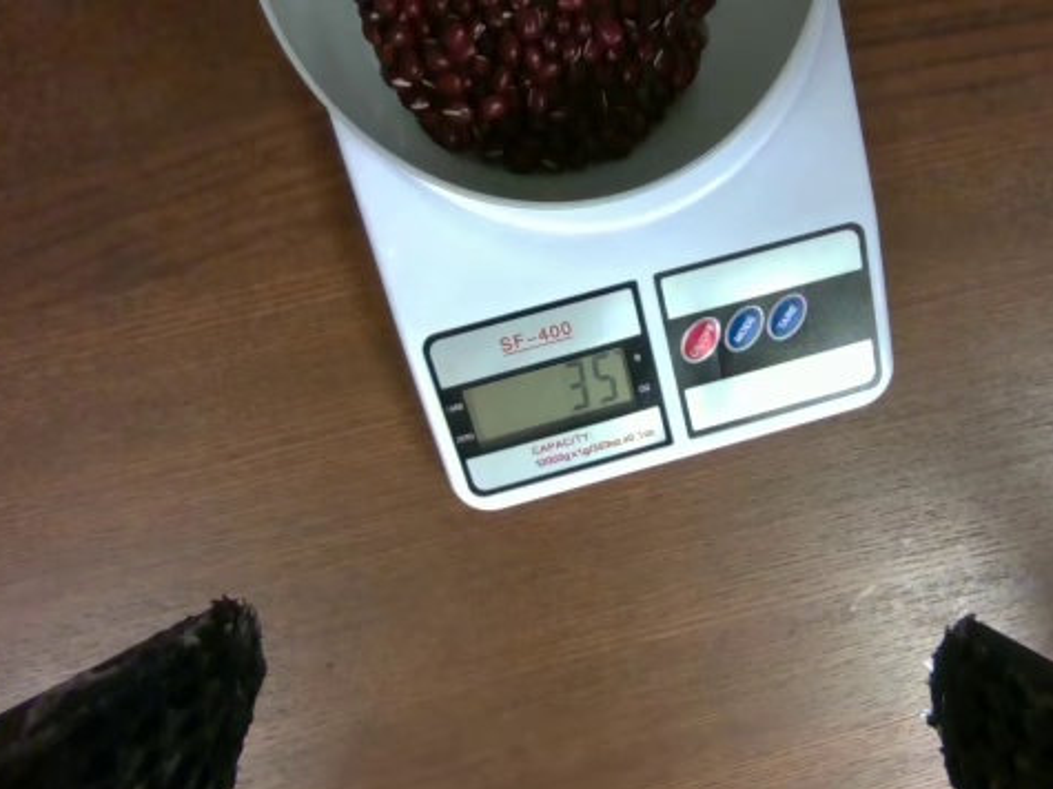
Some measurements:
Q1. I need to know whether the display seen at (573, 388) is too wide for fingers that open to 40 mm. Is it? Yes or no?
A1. no

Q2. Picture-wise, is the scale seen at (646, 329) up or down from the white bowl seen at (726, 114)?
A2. down

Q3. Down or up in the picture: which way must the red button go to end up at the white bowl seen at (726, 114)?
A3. up

